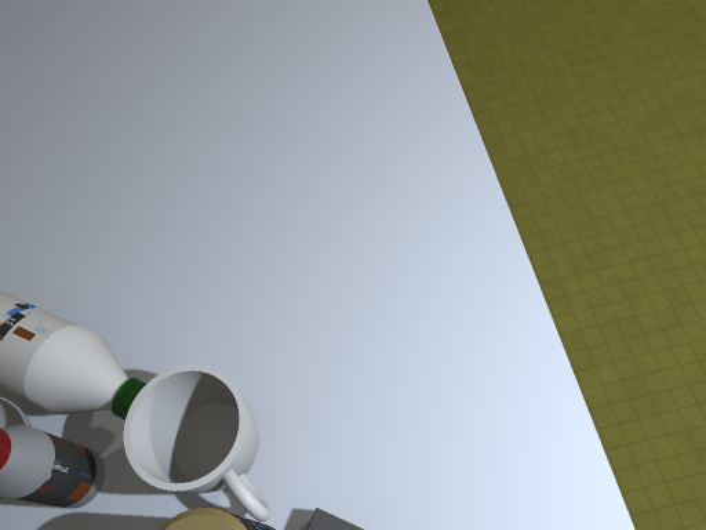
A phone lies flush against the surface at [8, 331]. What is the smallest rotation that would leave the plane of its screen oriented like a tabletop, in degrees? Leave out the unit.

8

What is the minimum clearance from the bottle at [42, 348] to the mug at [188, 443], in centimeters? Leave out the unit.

1.4

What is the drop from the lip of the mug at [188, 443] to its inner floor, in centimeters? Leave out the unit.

6.5

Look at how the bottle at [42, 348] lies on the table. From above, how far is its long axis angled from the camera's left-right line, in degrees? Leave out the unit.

24

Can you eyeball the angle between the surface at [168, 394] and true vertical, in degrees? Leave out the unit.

5

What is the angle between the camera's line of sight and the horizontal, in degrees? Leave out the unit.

64

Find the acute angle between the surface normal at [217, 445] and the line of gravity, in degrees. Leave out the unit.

0

